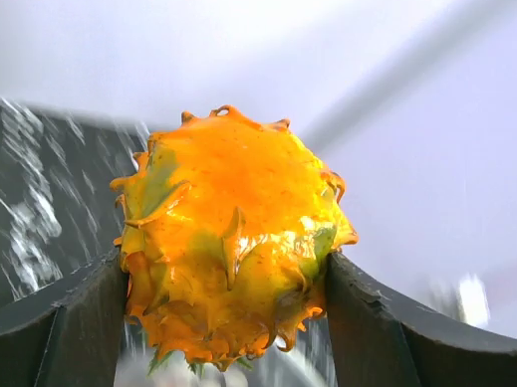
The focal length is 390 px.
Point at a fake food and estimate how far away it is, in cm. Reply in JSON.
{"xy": [236, 220], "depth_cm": 11.8}
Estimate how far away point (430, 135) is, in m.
0.761
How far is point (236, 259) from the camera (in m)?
0.116
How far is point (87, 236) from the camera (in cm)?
55.2
